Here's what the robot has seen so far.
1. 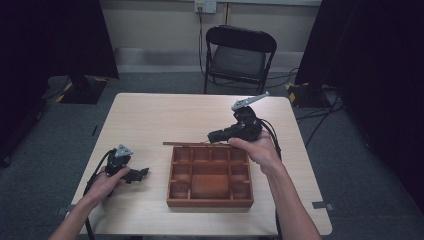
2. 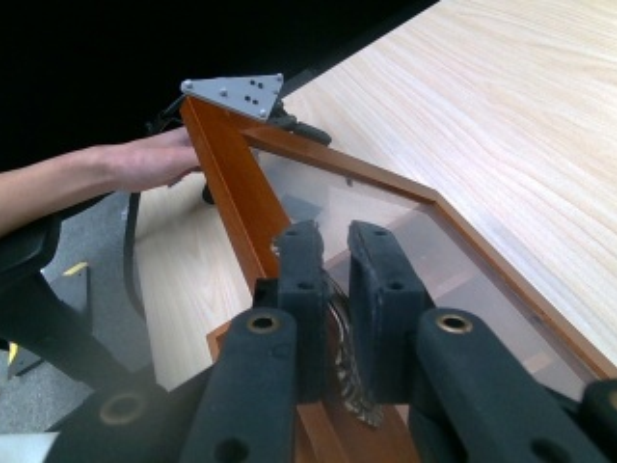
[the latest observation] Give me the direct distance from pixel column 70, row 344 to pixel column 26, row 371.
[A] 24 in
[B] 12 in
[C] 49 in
[C]
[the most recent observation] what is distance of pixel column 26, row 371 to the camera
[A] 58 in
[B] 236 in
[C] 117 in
[A]
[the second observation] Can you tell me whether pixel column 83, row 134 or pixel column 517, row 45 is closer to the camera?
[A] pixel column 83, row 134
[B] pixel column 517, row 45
[B]
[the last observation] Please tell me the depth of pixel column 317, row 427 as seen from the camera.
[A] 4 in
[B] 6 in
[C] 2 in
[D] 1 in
[A]
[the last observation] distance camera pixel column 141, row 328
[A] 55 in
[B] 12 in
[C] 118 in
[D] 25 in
[A]
